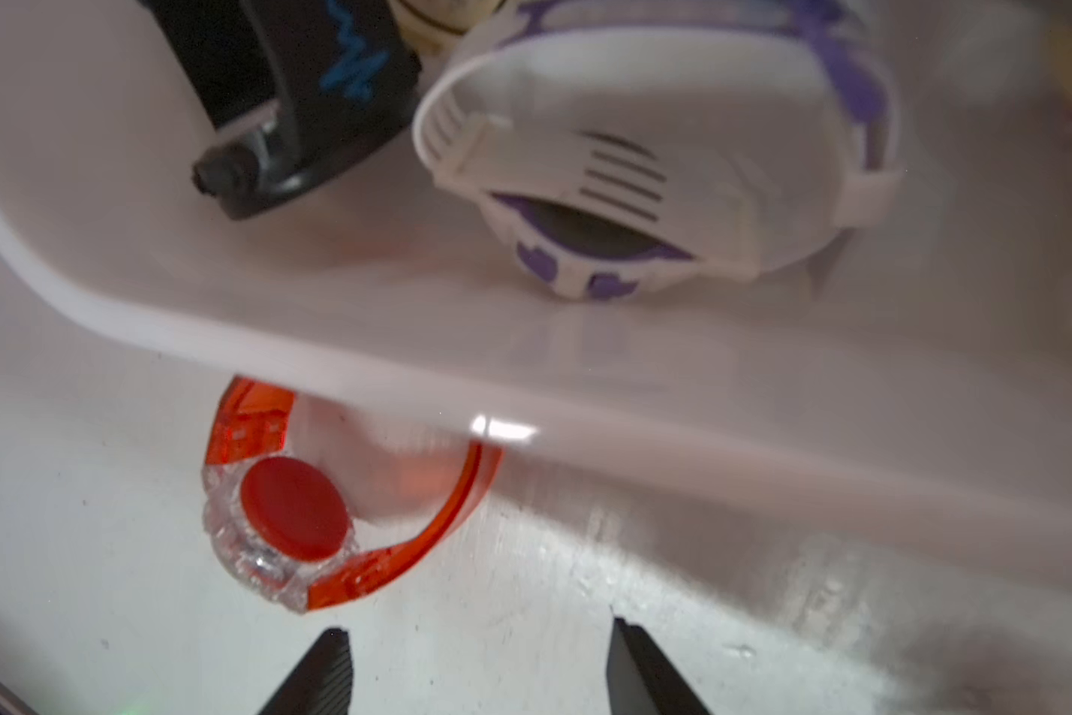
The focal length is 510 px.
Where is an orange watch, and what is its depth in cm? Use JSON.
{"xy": [290, 519], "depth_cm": 12.5}
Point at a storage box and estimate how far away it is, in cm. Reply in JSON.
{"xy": [47, 151], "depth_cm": 8.1}
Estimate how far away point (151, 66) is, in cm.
9.6
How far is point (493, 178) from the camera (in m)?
0.082
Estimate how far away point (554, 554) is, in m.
0.126
